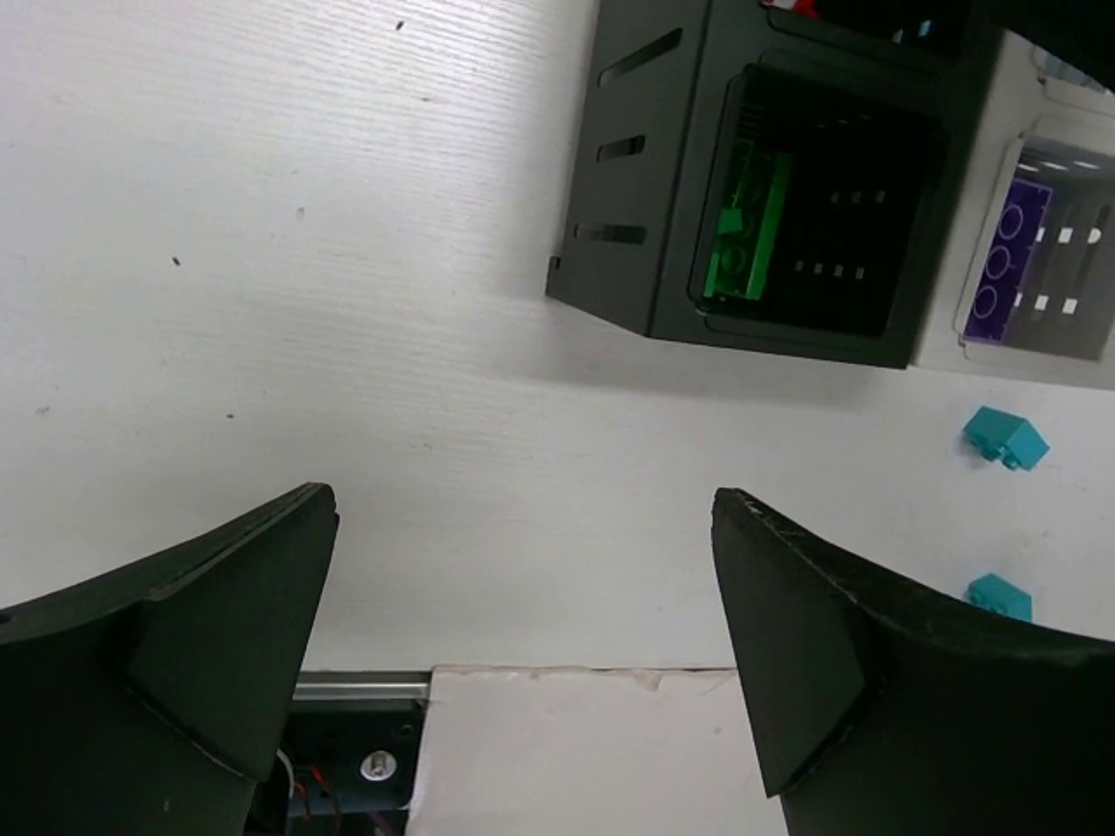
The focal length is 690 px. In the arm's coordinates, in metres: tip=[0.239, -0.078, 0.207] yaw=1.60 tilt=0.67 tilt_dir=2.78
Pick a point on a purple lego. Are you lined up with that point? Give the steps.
Purple lego: pixel (1028, 199)
Spot straight below the gripper: (419, 353)
Gap right in the image ≈ 0.231 m
Gap up in the image ≈ 0.070 m
Image right, in the arm's axes = (cos(yaw), sin(yaw)) = (cos(1.60), sin(1.60)) = (-0.029, 1.000)
Image up, in the arm's axes = (-sin(yaw), cos(yaw)) = (-1.000, -0.029)
Move = gap right × image right + gap up × image up = 0.231 × (-0.029, 1.000) + 0.070 × (-1.000, -0.029) = (-0.077, 0.229) m
Target = tip + move = (0.239, -0.078) + (-0.077, 0.229) = (0.162, 0.151) m
Distance to move = √((-0.077)² + 0.229²) = 0.242 m
Lined up (within 0.02 m)? 0.242 ≥ 0.02, so no
